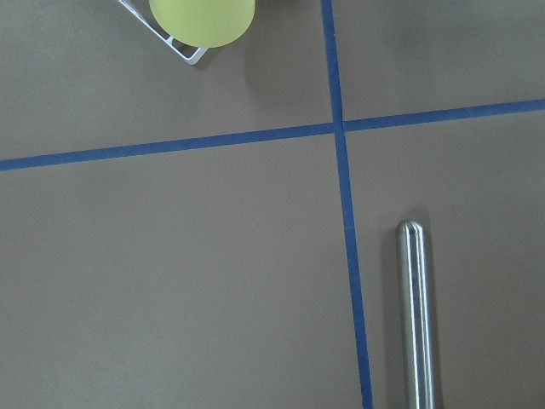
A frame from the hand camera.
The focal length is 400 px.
Find the depth of the surface at (253, 336).
Answer: approximately 14.7 inches
Quick one: depth of the surface at (406, 180)?
Answer: approximately 14.3 inches
How far away does the surface at (298, 237) sit from the point where this was shot?
Answer: approximately 14.5 inches
